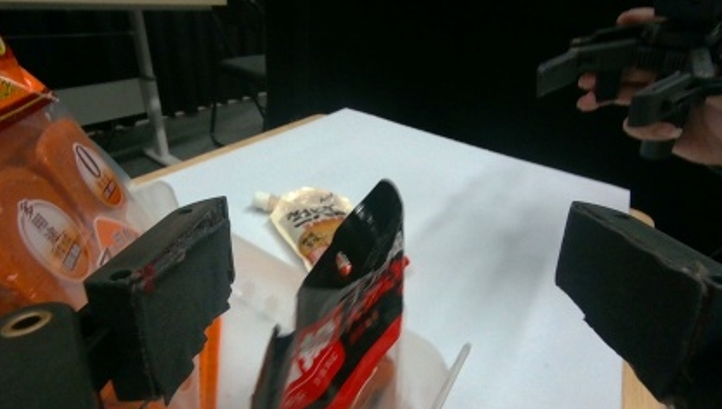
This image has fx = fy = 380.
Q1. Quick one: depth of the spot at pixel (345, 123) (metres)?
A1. Looks like 0.68 m.

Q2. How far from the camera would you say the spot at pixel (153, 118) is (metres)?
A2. It's about 1.69 m away.

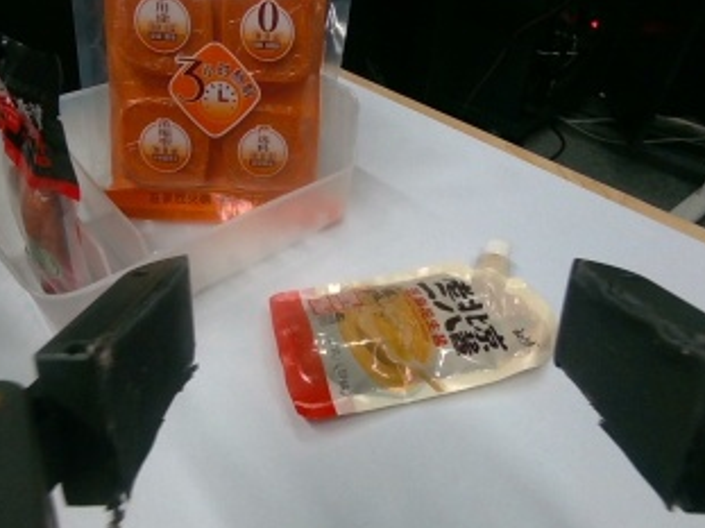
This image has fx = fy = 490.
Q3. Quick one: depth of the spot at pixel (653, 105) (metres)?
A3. Looks like 1.45 m.

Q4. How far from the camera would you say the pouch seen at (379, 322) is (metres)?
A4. It's about 0.28 m away.

